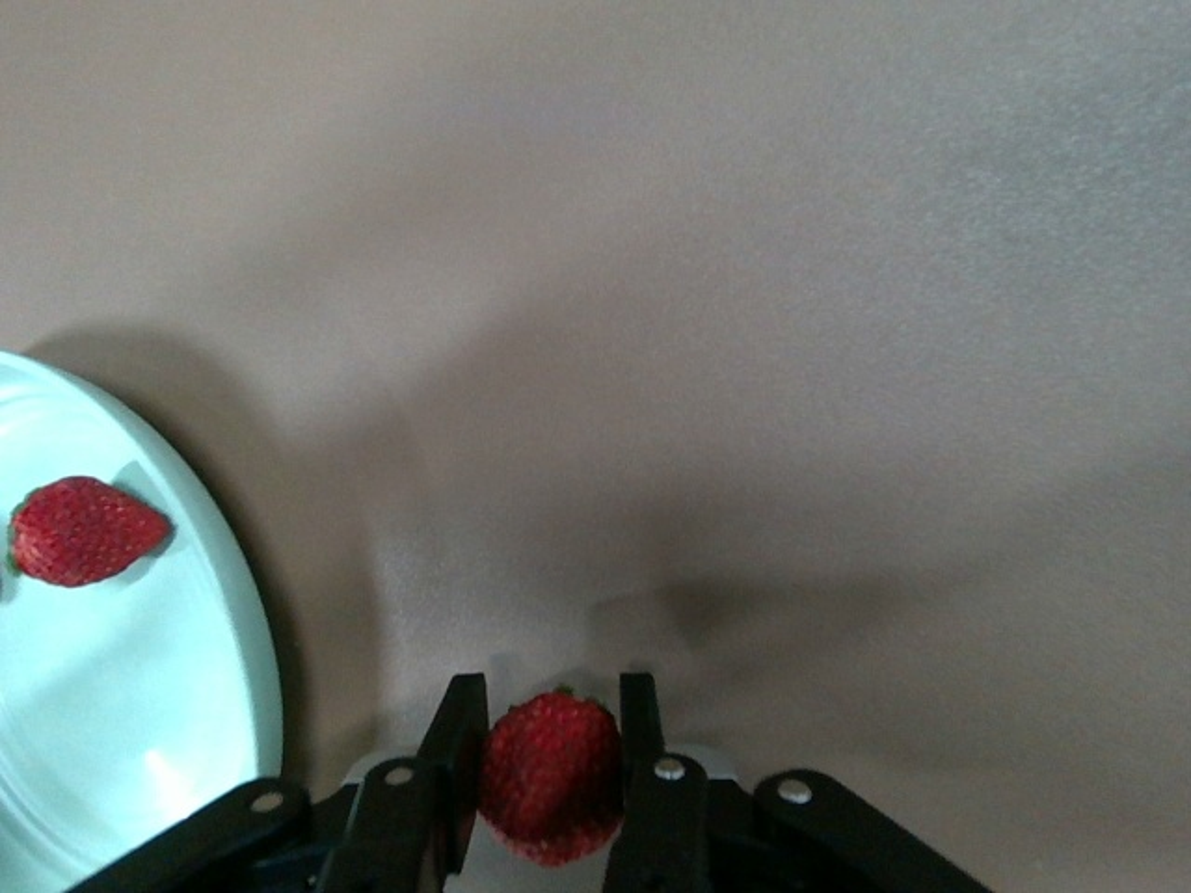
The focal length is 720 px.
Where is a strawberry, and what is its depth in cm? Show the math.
Position in the image: (77, 531)
Endpoints: (63, 584), (108, 486)
Size in the image = sqrt((108 - 63)**2 + (584 - 486)**2) = 108 px
Real size ~ 2.7 cm
Depth = focal length * real size / size in the image = 720 * 2.7 / 108 = 18.0 cm
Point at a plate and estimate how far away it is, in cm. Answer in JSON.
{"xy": [138, 678], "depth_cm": 21.9}
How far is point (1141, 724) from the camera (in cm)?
13.3
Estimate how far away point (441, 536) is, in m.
0.184
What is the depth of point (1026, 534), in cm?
13.6
